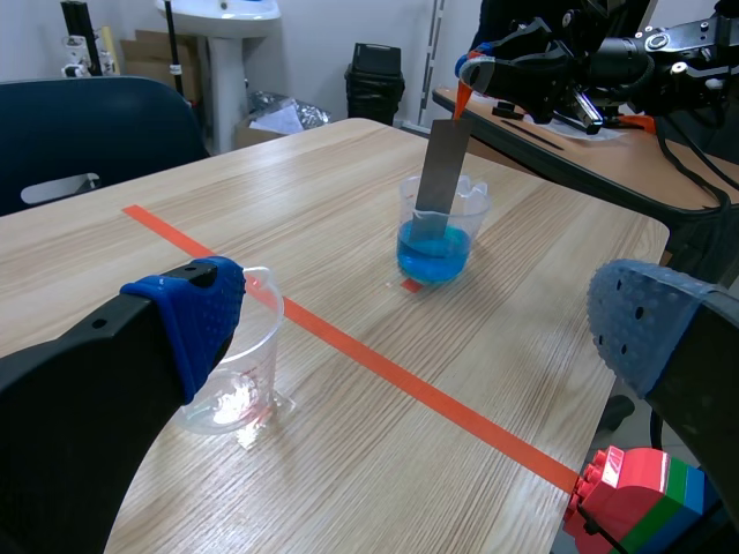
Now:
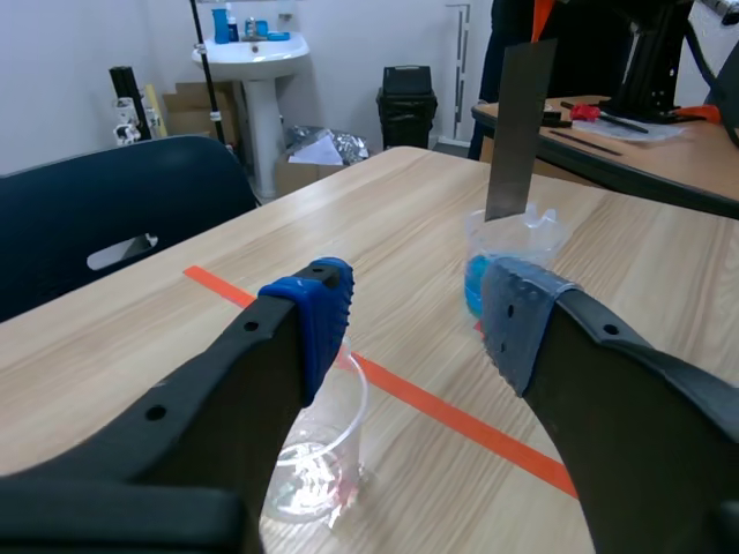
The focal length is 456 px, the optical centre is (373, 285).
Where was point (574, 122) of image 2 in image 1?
[525, 116]
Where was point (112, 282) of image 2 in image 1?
[42, 214]
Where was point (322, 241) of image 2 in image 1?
[268, 195]
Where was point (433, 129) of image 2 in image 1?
[398, 113]
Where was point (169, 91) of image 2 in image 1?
[127, 37]
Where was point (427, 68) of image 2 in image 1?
[398, 50]
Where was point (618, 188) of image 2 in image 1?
[554, 179]
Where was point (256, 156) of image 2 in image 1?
[216, 118]
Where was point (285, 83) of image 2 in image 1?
[253, 46]
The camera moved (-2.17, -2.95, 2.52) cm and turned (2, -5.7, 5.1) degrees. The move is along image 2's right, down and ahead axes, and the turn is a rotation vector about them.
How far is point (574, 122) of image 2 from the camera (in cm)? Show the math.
Match in image 1: (525, 116)
Lens distortion: small
Corrected for the turn = (525, 116) rotated by (-2, 5.7, -5.1) degrees = (559, 113)
Parallax in x = 559 − 574 = -15 px
Pixels from centre = 559 − 373 = 186 px
Depth = (focal length × move right − pixels from centre × move ahead) / parallax = (456 × (-2.17) − 186 × 2.52) / (-15) = (-989.52 − 468.72) / (-15) = -1458.24 / (-15) = 97.2 cm
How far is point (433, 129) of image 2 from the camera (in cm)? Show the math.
Match in image 1: (398, 113)
Lens distortion: small
Corrected for the turn = (398, 113) rotated by (-2, 5.7, -5.1) degrees = (429, 126)
Parallax in x = 429 − 433 = -4 px, too small to triangulate
Depth ≈ 263.9 cm
